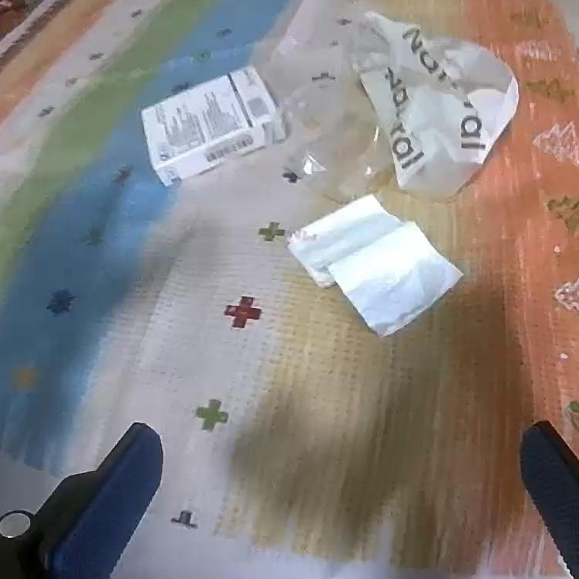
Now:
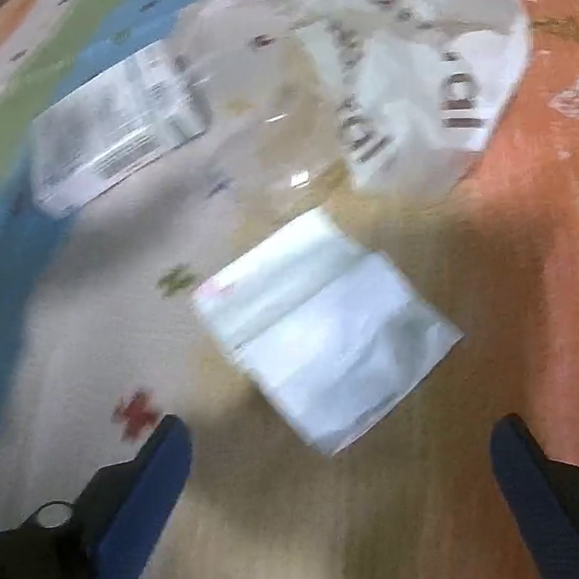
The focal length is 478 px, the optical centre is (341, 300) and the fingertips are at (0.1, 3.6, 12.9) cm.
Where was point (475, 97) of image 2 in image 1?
[480, 131]
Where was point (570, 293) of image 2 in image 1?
[534, 255]
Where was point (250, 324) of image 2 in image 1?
[328, 258]
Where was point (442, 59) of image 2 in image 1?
[461, 106]
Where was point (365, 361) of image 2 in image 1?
[403, 284]
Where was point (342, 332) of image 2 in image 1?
[389, 267]
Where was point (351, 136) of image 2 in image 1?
[399, 150]
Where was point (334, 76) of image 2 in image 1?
[389, 110]
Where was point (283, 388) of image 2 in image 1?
[351, 295]
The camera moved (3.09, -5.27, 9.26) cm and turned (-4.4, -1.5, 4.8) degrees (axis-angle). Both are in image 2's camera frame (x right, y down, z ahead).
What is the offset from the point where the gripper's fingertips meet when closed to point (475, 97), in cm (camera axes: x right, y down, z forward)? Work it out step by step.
In image 1: (480, 131)
Lens distortion: too large to triangulate
Depth ≈ 15.2 cm
Right of the camera ≈ 4.7 cm
Down from the camera ≈ -7.1 cm
From the fingertips = (right, down, depth) − fingertips = (4.7, -7.1, 15.2) − (0.1, 3.6, 12.9) = (4.6, -10.7, 2.3) cm
Would the fingertips close on that exact spot? no
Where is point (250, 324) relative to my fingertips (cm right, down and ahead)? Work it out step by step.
In image 1: (328, 258)
Lens distortion: small
With the camera's turn undone = (328, 258) rotated by (4.4, 1.5, -4.8) degrees = (335, 221)
Disparity in y = 221 − 324 = -103 px
Pixels from centre = 221 − 300 = -79 px
Depth = (focal length × move down − pixels from centre × move ahead) / disparity = (478 × (-5.27) − (-79) × 9.26) / (-103) = (-2519.06 − (-731.54)) / (-103) = -1787.52 / (-103) = 17.4 cm
Right of the camera = (x − centre x) × depth / focal length = (250 − 341) × 17.4 / 478 = -3.3 cm
Down from the camera = (y − centre y) × depth / focal length = (324 − 300) × 17.4 / 478 = 0.9 cm
From the fingertips = (right, down, depth) − fingertips = (-3.3, 0.9, 17.4) − (0.1, 3.6, 12.9) = (-3.4, -2.7, 4.5) cm
Would the fingertips close on that exact spot? no
